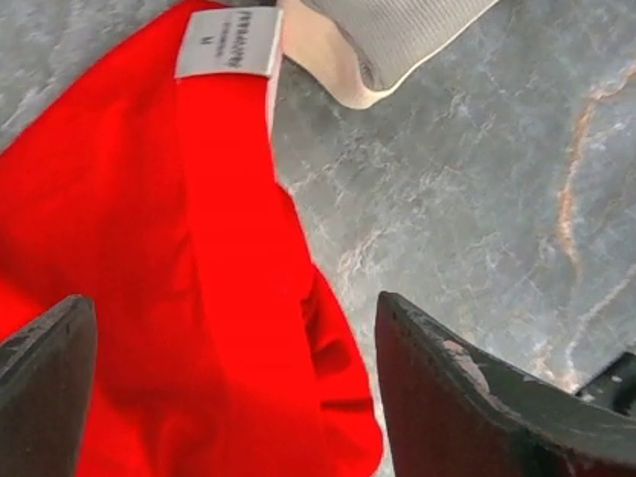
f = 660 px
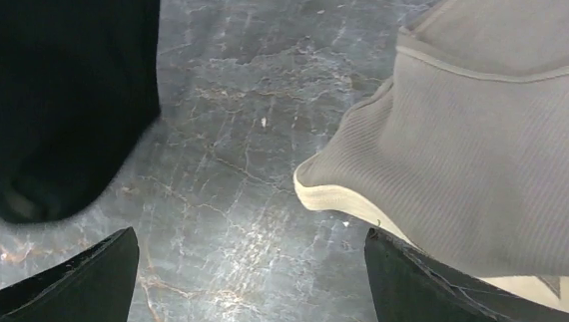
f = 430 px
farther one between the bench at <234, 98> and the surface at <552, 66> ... The bench at <234, 98>.
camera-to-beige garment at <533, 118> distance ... 16.8 cm.
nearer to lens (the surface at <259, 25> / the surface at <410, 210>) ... The surface at <410, 210>.
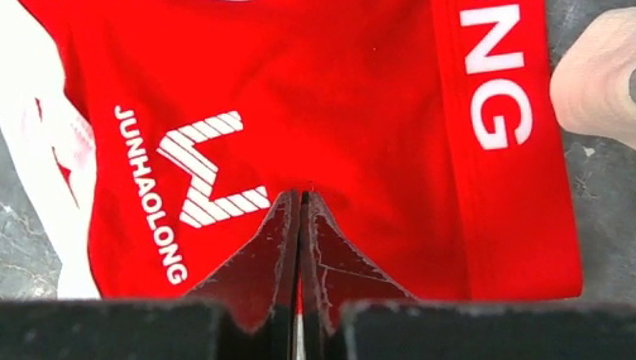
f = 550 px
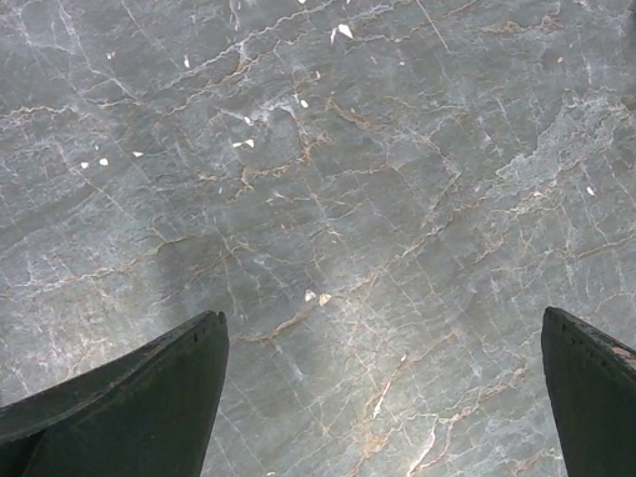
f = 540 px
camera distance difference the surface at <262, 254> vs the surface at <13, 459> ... 18.1 cm.
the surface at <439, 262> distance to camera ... 26.6 cm.
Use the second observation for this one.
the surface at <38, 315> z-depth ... 7.6 cm.
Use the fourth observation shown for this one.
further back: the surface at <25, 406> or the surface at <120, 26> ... The surface at <120, 26>.
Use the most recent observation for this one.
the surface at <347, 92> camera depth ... 26.1 cm.
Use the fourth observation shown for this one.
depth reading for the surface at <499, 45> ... 27.9 cm.
